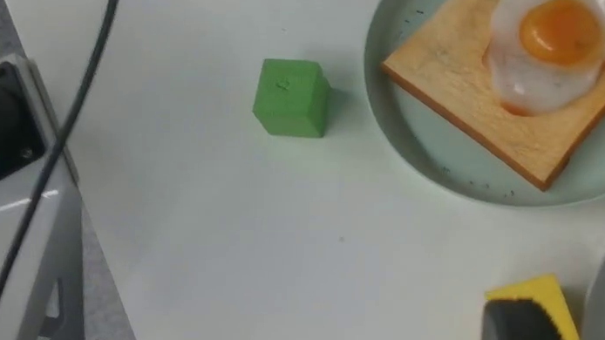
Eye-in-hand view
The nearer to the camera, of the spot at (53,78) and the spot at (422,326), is the spot at (422,326).
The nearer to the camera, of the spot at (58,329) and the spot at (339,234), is the spot at (339,234).
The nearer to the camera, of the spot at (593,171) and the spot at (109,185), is the spot at (593,171).
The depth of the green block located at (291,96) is 449 mm.
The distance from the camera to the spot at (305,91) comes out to 447 mm.
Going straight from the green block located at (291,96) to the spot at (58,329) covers 256 mm.
